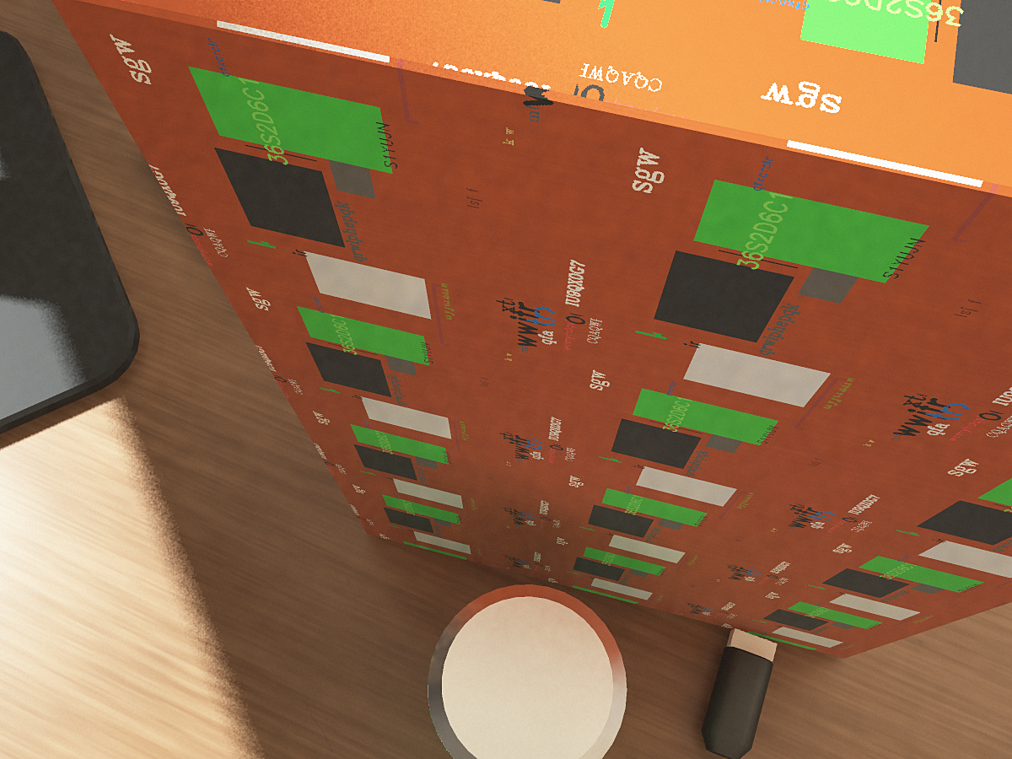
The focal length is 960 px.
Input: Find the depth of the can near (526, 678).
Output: 25.2 centimeters.
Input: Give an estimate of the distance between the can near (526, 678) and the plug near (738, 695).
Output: 14.7 centimeters.
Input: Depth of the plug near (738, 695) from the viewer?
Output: 36.5 centimeters.
